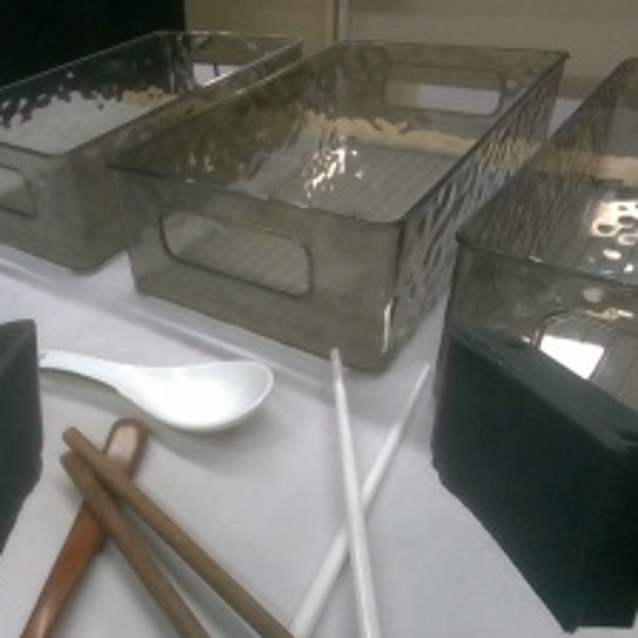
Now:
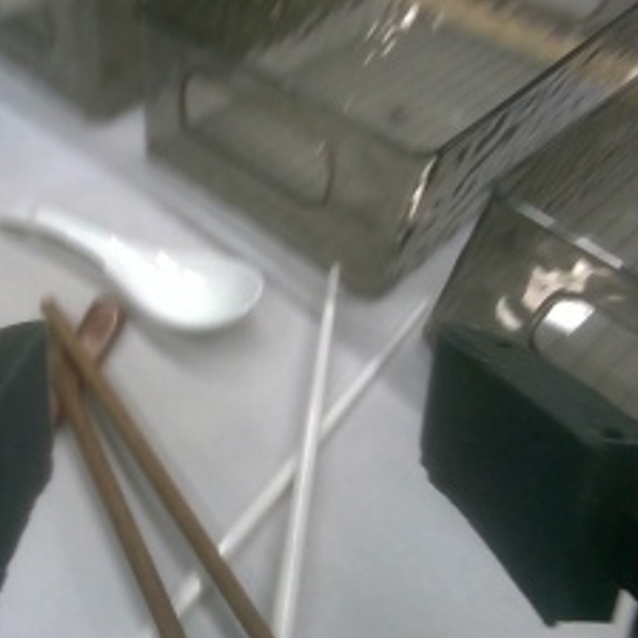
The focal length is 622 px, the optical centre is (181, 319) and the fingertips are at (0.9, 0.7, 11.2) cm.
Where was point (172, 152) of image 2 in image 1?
[160, 284]
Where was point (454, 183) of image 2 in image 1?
[422, 254]
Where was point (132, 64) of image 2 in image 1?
[109, 218]
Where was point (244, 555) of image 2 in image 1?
[319, 637]
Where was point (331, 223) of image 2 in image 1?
[322, 312]
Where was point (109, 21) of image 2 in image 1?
[84, 184]
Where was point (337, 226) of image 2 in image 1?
[327, 313]
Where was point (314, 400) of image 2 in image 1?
[348, 473]
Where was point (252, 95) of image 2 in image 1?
[224, 219]
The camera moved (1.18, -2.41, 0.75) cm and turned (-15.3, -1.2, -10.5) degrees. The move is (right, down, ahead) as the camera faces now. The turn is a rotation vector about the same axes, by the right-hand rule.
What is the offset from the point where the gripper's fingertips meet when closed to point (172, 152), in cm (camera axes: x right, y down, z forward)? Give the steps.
In image 1: (160, 284)
Lens distortion: small
Without the rotation = (160, 284) rotated by (15.3, 1.2, 10.5) degrees = (195, 109)
Shift in y = 109 - 152 = -43 px
Pixels from centre = 109 - 319 = -210 px
Depth = (focal length * move down - pixels from centre * move ahead) / shift = (622 * (-2.41) - (-210) * 0.75) / (-43) = (-1499.02 - (-157.5)) / (-43) = -1341.52 / (-43) = 31.2 cm
Right of the camera = (x - centre x) * depth / focal length = (172 - 181) * 31.2 / 622 = -0.5 cm
Down from the camera = (y - centre y) * depth / focal length = (152 - 319) * 31.2 / 622 = -8.4 cm
From the fingertips = (right, down, depth) - fingertips = (-0.5, -8.4, 31.2) - (0.9, 0.7, 11.2) = (-1.4, -9.1, 20.0) cm
Between the fingers? no
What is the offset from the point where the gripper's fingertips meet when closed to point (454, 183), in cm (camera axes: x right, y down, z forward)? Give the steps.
In image 1: (422, 254)
Lens distortion: small
Without the rotation = (422, 254) rotated by (15.3, 1.2, 10.5) degrees = (476, 128)
Shift in y = 128 - 183 = -55 px
Pixels from centre = 128 - 319 = -191 px
Depth = (focal length * move down - pixels from centre * move ahead) / shift = (622 * (-2.41) - (-191) * 0.75) / (-55) = (-1499.02 - (-143.25)) / (-55) = -1355.77 / (-55) = 24.7 cm
Right of the camera = (x - centre x) * depth / focal length = (454 - 181) * 24.7 / 622 = 10.8 cm
Down from the camera = (y - centre y) * depth / focal length = (183 - 319) * 24.7 / 622 = -5.4 cm
From the fingertips = (right, down, depth) - fingertips = (10.8, -5.4, 24.7) - (0.9, 0.7, 11.2) = (9.9, -6.1, 13.5) cm
Between the fingers? no
